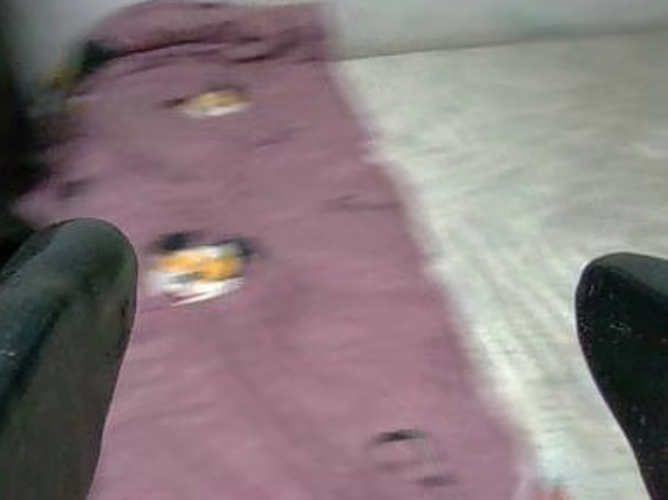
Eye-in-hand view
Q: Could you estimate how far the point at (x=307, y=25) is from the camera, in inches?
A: 49.1 in
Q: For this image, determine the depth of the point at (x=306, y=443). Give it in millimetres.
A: 541 mm
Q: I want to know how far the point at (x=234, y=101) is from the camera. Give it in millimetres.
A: 1117 mm
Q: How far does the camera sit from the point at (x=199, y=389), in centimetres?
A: 60.3 cm
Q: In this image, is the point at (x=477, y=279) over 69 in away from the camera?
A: no
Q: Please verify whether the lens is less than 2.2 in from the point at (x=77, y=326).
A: no
